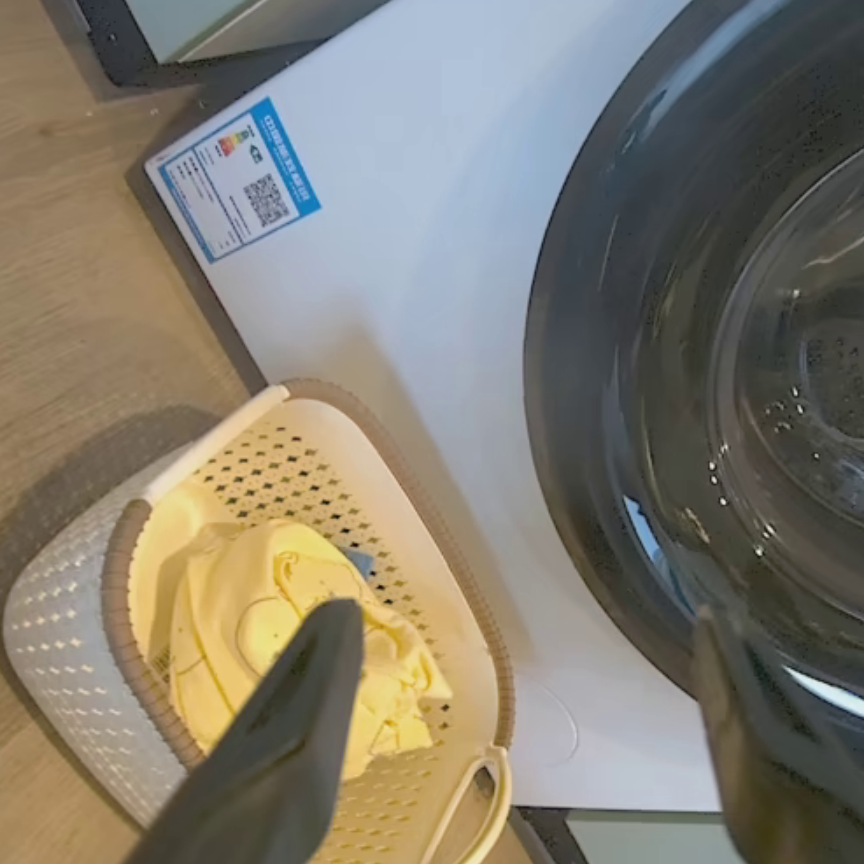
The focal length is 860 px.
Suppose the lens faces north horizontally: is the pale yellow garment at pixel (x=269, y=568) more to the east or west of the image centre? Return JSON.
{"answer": "west"}
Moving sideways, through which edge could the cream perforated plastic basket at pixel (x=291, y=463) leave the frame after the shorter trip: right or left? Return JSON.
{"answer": "left"}
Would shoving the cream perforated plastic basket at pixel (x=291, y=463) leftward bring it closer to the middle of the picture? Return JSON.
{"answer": "no"}
